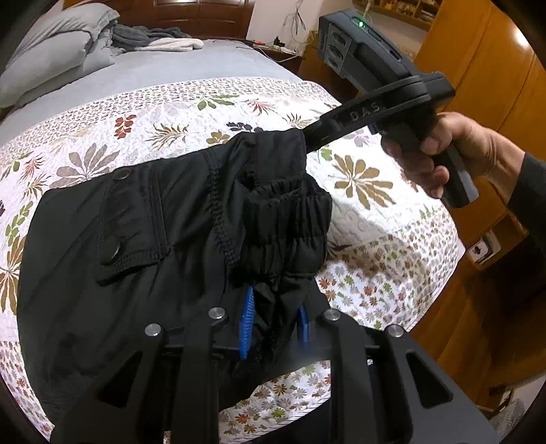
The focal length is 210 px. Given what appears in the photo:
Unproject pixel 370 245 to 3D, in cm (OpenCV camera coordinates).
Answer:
(14.1, 3.0, 28.6)

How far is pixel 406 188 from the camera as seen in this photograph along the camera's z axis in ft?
1.335

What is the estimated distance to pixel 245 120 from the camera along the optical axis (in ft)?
1.313

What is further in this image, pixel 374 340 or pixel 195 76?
pixel 195 76

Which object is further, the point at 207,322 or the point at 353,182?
the point at 353,182

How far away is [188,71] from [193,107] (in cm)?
36.5

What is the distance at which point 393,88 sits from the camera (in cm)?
9.7

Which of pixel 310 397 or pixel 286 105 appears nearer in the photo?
pixel 310 397

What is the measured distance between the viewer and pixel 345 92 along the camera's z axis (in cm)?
179.5

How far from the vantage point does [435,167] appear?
0.145 metres

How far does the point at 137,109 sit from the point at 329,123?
1.673ft

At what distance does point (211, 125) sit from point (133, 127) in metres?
0.183

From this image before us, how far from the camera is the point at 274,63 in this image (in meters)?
0.910

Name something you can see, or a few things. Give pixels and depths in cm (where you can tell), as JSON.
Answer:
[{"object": "pants", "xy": [143, 219]}, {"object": "quilt", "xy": [369, 191], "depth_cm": 34.9}]

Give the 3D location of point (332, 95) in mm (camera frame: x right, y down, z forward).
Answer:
(612, -1369, 1860)

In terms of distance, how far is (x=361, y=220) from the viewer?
30.6cm

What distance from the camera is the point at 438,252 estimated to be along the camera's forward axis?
329mm

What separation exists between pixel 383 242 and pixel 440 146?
0.641ft
